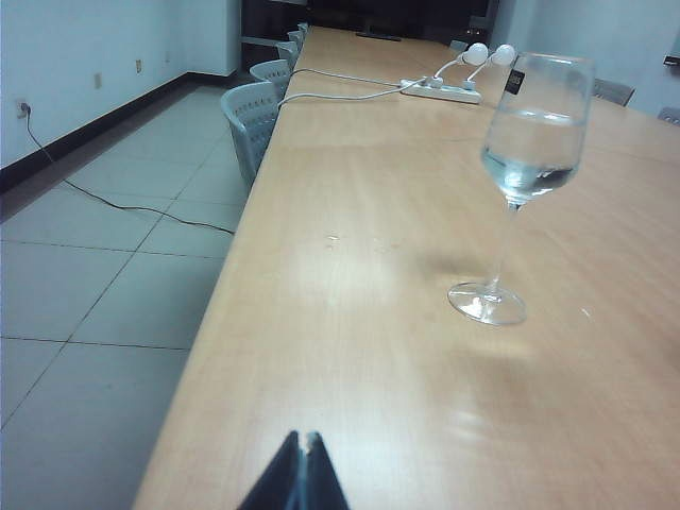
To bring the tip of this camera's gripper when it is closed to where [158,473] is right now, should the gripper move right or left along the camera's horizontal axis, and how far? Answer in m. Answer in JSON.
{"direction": "left", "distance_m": 0.092}

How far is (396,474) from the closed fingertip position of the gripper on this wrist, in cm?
20.4

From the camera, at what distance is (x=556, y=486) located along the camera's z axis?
0.927 ft

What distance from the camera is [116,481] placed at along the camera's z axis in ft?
3.503

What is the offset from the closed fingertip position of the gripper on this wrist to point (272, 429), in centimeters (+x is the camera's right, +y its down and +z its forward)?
(-3.7, 6.8, 20.0)

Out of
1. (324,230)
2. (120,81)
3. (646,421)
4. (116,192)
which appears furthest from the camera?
(120,81)

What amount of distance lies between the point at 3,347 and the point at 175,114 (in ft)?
10.214

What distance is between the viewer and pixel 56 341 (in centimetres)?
145.2

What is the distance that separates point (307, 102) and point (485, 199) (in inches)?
28.07

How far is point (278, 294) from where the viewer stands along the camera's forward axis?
43.2cm

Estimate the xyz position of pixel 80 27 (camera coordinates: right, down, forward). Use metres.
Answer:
(-1.592, -1.359, 2.865)

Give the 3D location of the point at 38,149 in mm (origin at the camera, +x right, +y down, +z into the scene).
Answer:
(-1633, -564, 2550)

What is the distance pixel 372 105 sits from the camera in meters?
1.381

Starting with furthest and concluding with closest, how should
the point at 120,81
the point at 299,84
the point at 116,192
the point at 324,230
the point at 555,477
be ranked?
the point at 120,81 > the point at 116,192 > the point at 299,84 > the point at 324,230 > the point at 555,477

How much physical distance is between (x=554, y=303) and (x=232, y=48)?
5.408m

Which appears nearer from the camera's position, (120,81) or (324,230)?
(324,230)

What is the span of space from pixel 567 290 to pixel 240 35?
5.700 metres

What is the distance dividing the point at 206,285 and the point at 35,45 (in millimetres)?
1719

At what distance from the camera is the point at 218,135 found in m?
3.689

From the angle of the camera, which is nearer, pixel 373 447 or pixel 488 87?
pixel 373 447

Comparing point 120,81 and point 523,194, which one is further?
point 120,81

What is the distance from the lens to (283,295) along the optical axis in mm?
431

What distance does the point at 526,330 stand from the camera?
1.401 feet

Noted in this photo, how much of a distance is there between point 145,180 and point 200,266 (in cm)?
103.2

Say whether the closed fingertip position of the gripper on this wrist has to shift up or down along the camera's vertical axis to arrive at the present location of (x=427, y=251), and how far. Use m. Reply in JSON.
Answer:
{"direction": "up", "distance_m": 0.044}

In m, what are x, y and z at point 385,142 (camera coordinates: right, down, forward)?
(0.075, -0.237, 1.006)

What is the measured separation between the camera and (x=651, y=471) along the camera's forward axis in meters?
0.300
